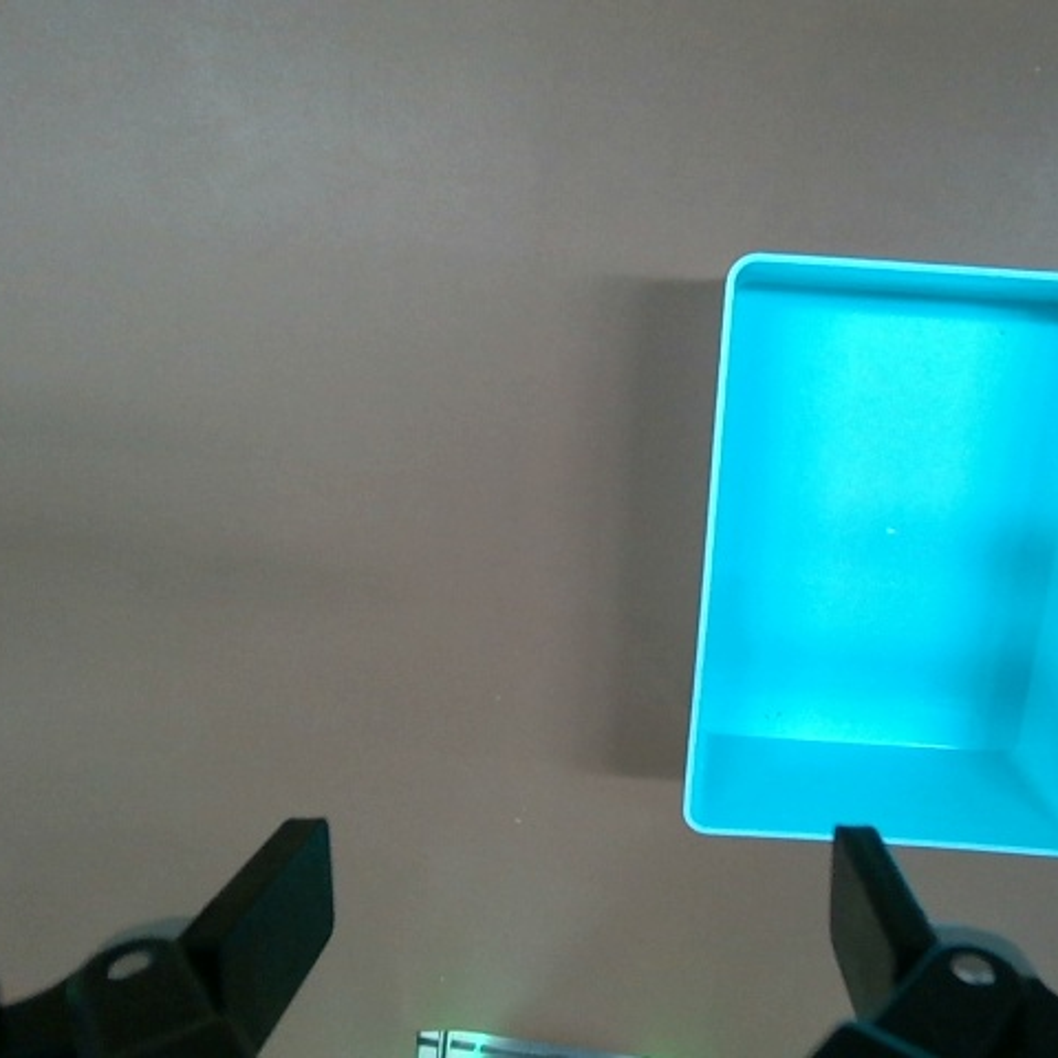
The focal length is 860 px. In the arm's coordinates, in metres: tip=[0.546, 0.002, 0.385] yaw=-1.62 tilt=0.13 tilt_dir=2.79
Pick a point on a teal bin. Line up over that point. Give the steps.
Teal bin: pixel (953, 446)
Spot straight below the gripper: (647, 479)
Gap right in the picture ≈ 0.189 m
Gap up in the picture ≈ 0.021 m
Picture right, in the arm's axes = (cos(yaw), sin(yaw)) = (cos(-1.62), sin(-1.62)) = (-0.049, -0.999)
Picture up, in the arm's axes = (-sin(yaw), cos(yaw)) = (0.999, -0.049)
Move = gap right · picture right + gap up · picture up = 0.189 · (-0.049, -0.999) + 0.021 · (0.999, -0.049) = (0.012, -0.190) m
New position = tip + move = (0.546, 0.002) + (0.012, -0.190) = (0.558, -0.188) m
Length of the move = √(0.012² + (-0.190)²) = 0.190 m
Lined up to begin with (within 0.02 m)? 0.190 ≥ 0.02, so no
